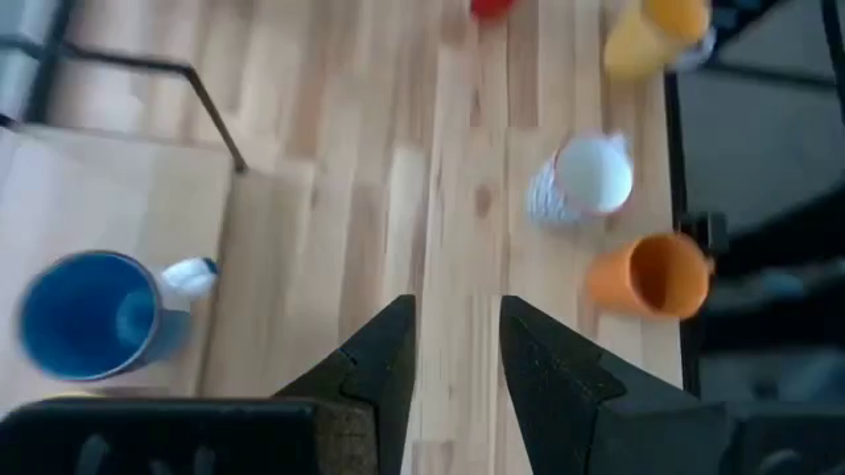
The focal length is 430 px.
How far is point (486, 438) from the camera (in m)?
0.448
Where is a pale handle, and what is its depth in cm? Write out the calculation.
Position in the image: (189, 276)
Endpoints: (183, 260), (201, 296)
Size in the image = sqrt((201 - 183)**2 + (296 - 260)**2) = 40 px
True size ~ 3.2 cm
Distance = focal length * true size / size in the image = 430 * 3.2 / 40 = 34.4 cm
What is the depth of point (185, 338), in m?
0.378
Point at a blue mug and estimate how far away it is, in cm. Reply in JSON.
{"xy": [103, 310], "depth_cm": 34.7}
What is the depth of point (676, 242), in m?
0.426
